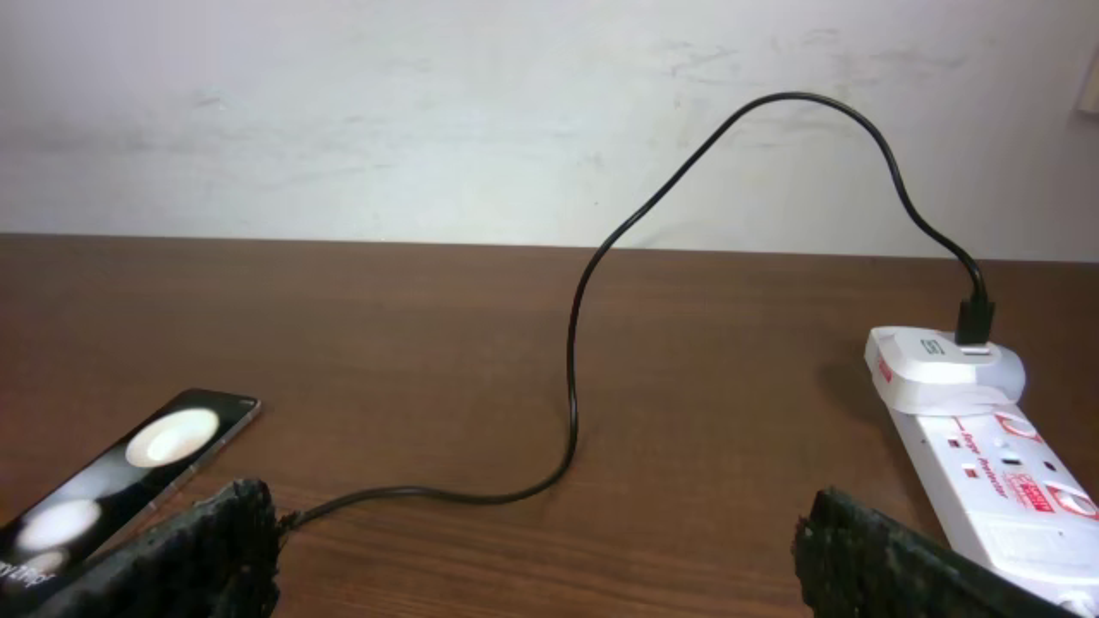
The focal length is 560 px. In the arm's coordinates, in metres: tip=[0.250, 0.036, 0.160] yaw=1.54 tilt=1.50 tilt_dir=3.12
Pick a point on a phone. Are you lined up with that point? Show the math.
Phone: pixel (90, 512)
Spot straight below the gripper: below the picture
Error right in the picture ≈ -0.277 m
Error up in the picture ≈ 0.158 m
Picture right, in the arm's axes = (cos(yaw), sin(yaw)) = (cos(1.54), sin(1.54)) = (0.031, 1.000)
Picture up, in the arm's axes = (-sin(yaw), cos(yaw)) = (-1.000, 0.031)
Move = error right × picture right + error up × picture up = -0.277 × (0.031, 1.000) + 0.158 × (-1.000, 0.031) = (-0.167, -0.272) m
Goal = tip + move = (0.250, 0.036) + (-0.167, -0.272) = (0.083, -0.236) m
Length of the move = √((-0.167)² + (-0.272)²) = 0.319 m
Lined up (within 0.02 m)? 0.319 ≥ 0.02, so no
